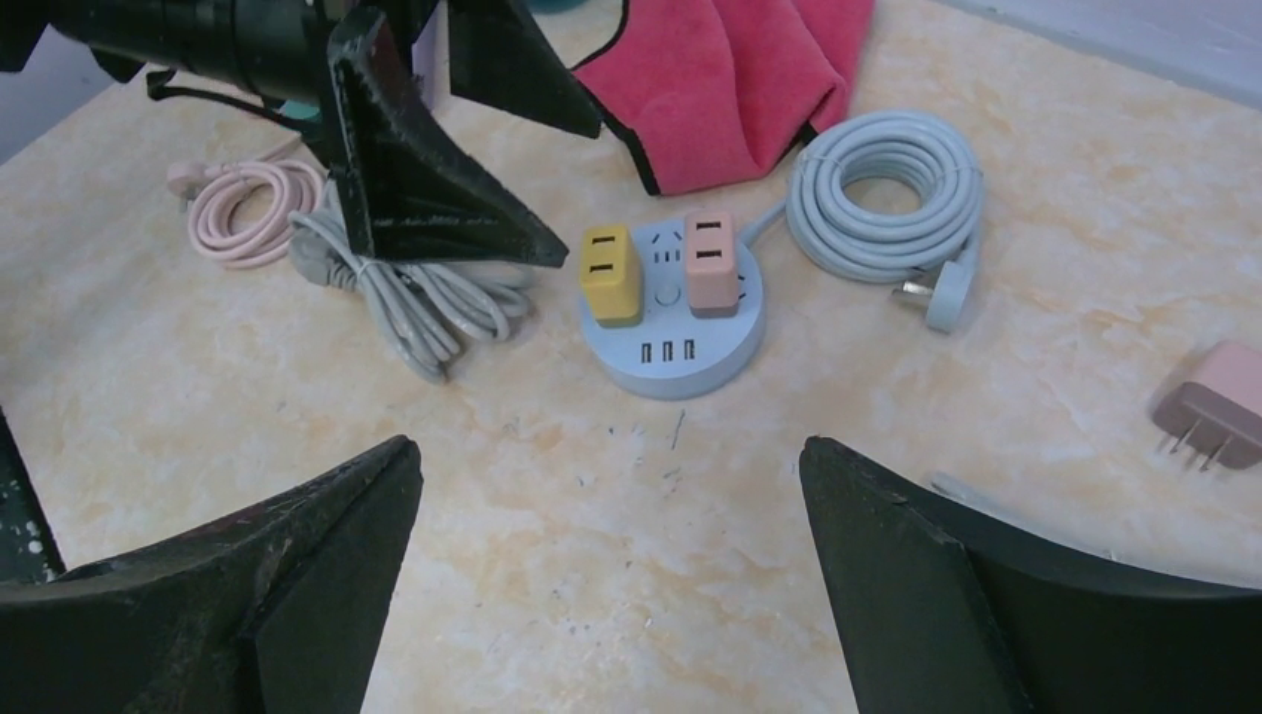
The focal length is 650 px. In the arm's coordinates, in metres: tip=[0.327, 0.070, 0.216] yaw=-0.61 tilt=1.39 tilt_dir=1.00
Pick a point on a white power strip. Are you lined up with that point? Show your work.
White power strip: at (671, 357)
Spot straight below the gripper: (697, 597)
Offset right in the image ≈ -0.004 m
Offset up in the image ≈ 0.121 m
Image right, in the arm's axes = (cos(yaw), sin(yaw)) = (cos(-0.61), sin(-0.61)) = (0.820, -0.573)
Image up, in the arm's axes = (-sin(yaw), cos(yaw)) = (0.573, 0.820)
Move = offset right × image right + offset up × image up = -0.004 × (0.820, -0.573) + 0.121 × (0.573, 0.820) = (0.066, 0.102) m
New position = tip + move = (0.327, 0.070) + (0.066, 0.102) = (0.393, 0.172) m
Distance to move = √(0.066² + 0.102²) = 0.121 m
Lined up (within 0.02 m)? 0.121 ≥ 0.02, so no
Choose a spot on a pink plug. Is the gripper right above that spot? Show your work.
Pink plug: at (1207, 412)
Spot straight below the gripper: (697, 597)
Offset right in the image ≈ 0.240 m
Offset up in the image ≈ 0.068 m
Image right, in the arm's axes = (cos(yaw), sin(yaw)) = (cos(-0.61), sin(-0.61)) = (0.820, -0.573)
Image up, in the arm's axes = (-sin(yaw), cos(yaw)) = (0.573, 0.820)
Move = offset right × image right + offset up × image up = 0.240 × (0.820, -0.573) + 0.068 × (0.573, 0.820) = (0.236, -0.082) m
New position = tip + move = (0.327, 0.070) + (0.236, -0.082) = (0.563, -0.012) m
Distance to move = √(0.236² + (-0.082)²) = 0.250 m
Lined up (within 0.02 m)? 0.250 ≥ 0.02, so no
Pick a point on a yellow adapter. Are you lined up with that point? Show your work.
Yellow adapter: at (610, 274)
Spot straight below the gripper: (697, 597)
Offset right in the image ≈ -0.030 m
Offset up in the image ≈ 0.147 m
Image right, in the arm's axes = (cos(yaw), sin(yaw)) = (cos(-0.61), sin(-0.61)) = (0.820, -0.573)
Image up, in the arm's axes = (-sin(yaw), cos(yaw)) = (0.573, 0.820)
Move = offset right × image right + offset up × image up = -0.030 × (0.820, -0.573) + 0.147 × (0.573, 0.820) = (0.060, 0.138) m
New position = tip + move = (0.327, 0.070) + (0.060, 0.138) = (0.387, 0.208) m
Distance to move = √(0.060² + 0.138²) = 0.150 m
Lined up (within 0.02 m)? 0.150 ≥ 0.02, so no
